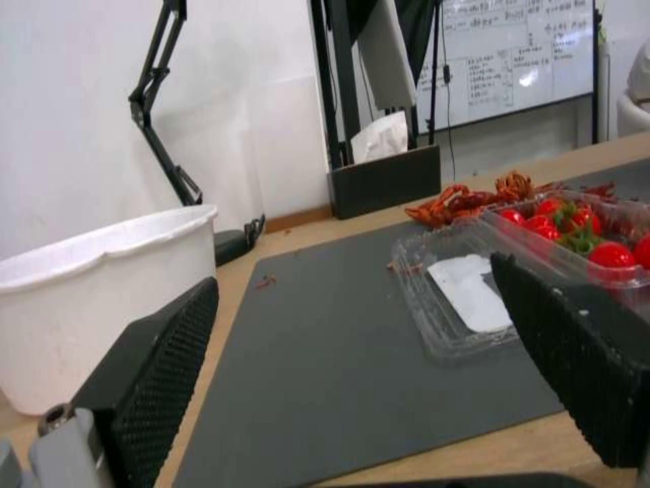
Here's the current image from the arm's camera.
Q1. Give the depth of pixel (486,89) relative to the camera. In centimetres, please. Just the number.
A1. 252.5

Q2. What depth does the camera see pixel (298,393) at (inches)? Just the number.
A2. 8.7

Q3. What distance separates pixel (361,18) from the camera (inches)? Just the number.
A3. 44.0

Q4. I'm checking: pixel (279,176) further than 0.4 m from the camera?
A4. Yes

